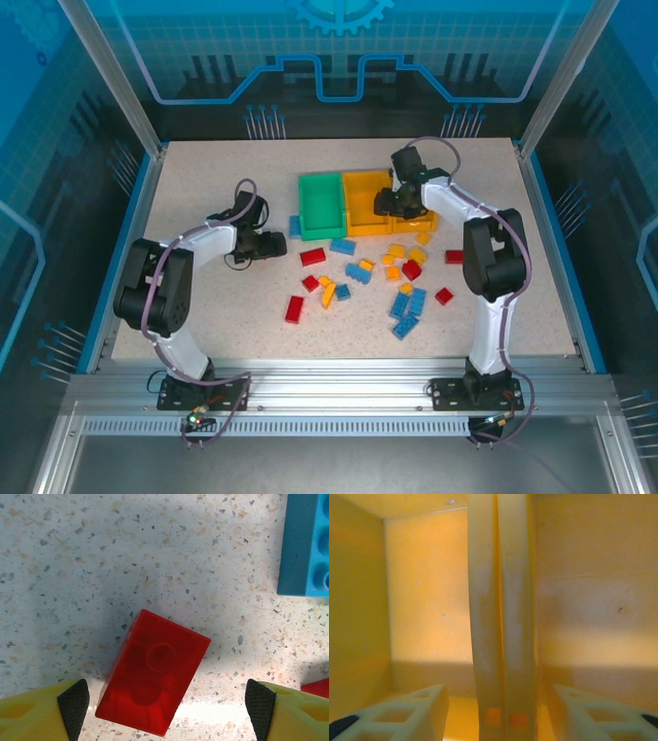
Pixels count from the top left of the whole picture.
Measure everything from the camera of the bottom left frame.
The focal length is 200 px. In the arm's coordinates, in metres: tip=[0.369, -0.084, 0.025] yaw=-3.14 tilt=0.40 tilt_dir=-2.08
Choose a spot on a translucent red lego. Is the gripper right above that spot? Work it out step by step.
Translucent red lego: at (153, 672)
Where the gripper would land: (167, 690)
Offset right in the image: about -0.007 m
Offset up in the image: about 0.012 m
Image right, in the arm's axes = (cos(yaw), sin(yaw)) = (cos(-3.14), sin(-3.14)) = (-1.000, -0.002)
Image up, in the arm's axes = (-sin(yaw), cos(yaw)) = (0.002, -1.000)
Move = offset right * image right + offset up * image up = -0.007 * (-1.000, -0.002) + 0.012 * (0.002, -1.000) = (0.007, -0.012) m
Target = tip + move = (0.369, -0.084) + (0.007, -0.012) = (0.376, -0.096) m
Length of the move = sqrt(0.007^2 + (-0.012)^2) = 0.014 m
Lined up (within 0.02 m)? 0.014 < 0.02, so yes
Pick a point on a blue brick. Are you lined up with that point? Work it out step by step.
Blue brick: at (305, 545)
Where the gripper would land: (167, 690)
Offset right in the image: about 0.066 m
Offset up in the image: about 0.067 m
Image right, in the arm's axes = (cos(yaw), sin(yaw)) = (cos(-3.14), sin(-3.14)) = (-1.000, -0.002)
Image up, in the arm's axes = (-sin(yaw), cos(yaw)) = (0.002, -1.000)
Move = offset right * image right + offset up * image up = 0.066 * (-1.000, -0.002) + 0.067 * (0.002, -1.000) = (-0.066, -0.067) m
Target = tip + move = (0.369, -0.084) + (-0.066, -0.067) = (0.303, -0.151) m
Length of the move = sqrt((-0.066)^2 + (-0.067)^2) = 0.094 m
Lined up (within 0.02 m)? 0.094 >= 0.02, so no
